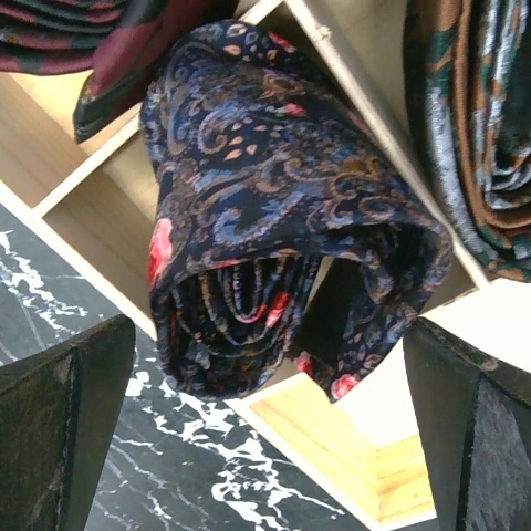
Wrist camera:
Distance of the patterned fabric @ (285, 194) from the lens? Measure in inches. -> 3.7 in from the camera.
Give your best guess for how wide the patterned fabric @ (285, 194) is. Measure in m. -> I'd say 0.061 m.
